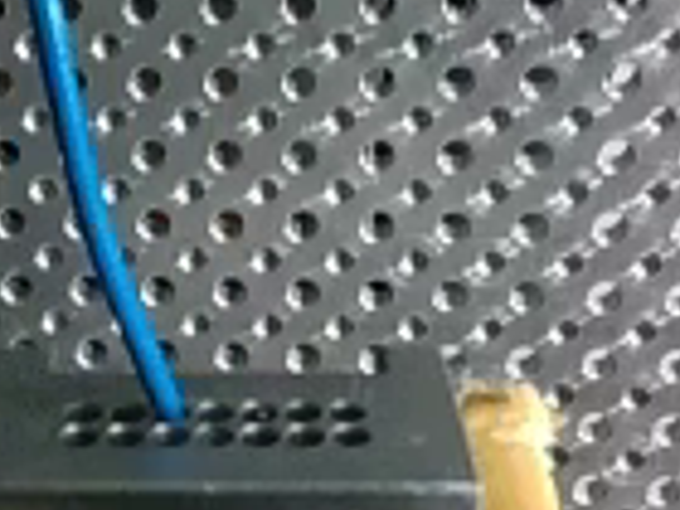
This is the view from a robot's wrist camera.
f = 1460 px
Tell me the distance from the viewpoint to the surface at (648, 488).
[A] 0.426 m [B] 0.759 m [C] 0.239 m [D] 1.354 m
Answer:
[A] 0.426 m
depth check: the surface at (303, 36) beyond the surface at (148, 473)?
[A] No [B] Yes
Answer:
[B] Yes
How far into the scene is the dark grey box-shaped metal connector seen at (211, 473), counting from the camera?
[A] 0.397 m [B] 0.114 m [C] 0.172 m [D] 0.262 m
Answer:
[B] 0.114 m
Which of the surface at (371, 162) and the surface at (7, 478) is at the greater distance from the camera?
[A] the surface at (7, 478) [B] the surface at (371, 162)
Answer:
[B] the surface at (371, 162)
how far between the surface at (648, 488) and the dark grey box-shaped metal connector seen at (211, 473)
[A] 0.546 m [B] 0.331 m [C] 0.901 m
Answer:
[B] 0.331 m
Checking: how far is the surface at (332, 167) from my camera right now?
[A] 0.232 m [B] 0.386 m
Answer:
[B] 0.386 m
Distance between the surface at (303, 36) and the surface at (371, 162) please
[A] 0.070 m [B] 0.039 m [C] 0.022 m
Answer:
[B] 0.039 m
